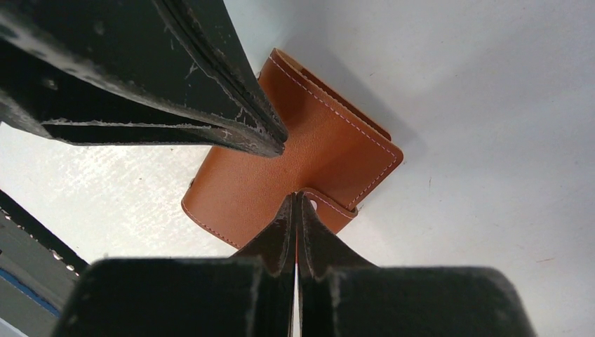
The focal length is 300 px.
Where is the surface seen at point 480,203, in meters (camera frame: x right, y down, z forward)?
(0.100, 0.020, 0.167)

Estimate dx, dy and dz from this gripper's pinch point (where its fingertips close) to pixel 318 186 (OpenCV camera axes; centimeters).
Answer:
(1.1, -0.8, 0.3)

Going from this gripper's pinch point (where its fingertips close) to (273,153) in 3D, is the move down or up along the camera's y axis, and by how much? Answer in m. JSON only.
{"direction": "up", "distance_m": 0.023}

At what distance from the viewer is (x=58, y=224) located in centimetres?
21.9

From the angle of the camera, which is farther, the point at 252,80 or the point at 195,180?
the point at 195,180

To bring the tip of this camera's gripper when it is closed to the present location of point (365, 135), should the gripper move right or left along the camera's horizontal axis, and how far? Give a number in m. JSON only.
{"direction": "right", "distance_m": 0.031}

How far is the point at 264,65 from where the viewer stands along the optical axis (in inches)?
5.29

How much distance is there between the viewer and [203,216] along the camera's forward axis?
0.564ft

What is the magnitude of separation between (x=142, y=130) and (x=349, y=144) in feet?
0.281

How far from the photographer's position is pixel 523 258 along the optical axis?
18.1 cm

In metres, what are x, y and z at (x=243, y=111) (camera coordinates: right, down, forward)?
(-0.018, -0.018, 0.094)

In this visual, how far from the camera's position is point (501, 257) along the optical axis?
0.182 m

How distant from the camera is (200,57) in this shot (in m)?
0.073

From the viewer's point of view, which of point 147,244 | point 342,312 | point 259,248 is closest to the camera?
point 342,312

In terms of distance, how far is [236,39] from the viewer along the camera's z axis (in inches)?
3.36

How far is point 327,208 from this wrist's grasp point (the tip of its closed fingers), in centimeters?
1.7

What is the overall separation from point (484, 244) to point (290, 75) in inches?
5.94

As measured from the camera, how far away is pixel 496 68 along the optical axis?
13.5 cm

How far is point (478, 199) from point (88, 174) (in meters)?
0.237

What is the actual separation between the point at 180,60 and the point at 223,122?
0.024 meters

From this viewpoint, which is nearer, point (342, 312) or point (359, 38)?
point (342, 312)

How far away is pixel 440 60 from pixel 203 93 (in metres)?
0.111

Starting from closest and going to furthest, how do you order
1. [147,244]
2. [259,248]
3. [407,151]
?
[259,248] < [407,151] < [147,244]

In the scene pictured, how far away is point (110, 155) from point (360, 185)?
0.151 meters

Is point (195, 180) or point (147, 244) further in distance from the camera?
point (147, 244)

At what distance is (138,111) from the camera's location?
88 mm

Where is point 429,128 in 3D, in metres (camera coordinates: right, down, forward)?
(0.065, -0.020, 0.152)
